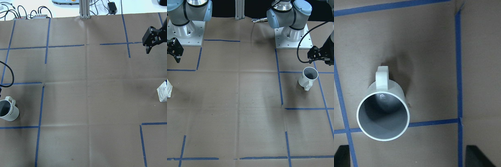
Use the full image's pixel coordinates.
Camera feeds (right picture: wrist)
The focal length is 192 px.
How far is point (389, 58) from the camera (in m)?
0.364
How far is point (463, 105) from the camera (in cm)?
39.2
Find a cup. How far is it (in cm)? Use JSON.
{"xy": [383, 115], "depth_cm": 38.6}
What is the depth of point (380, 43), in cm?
35.5
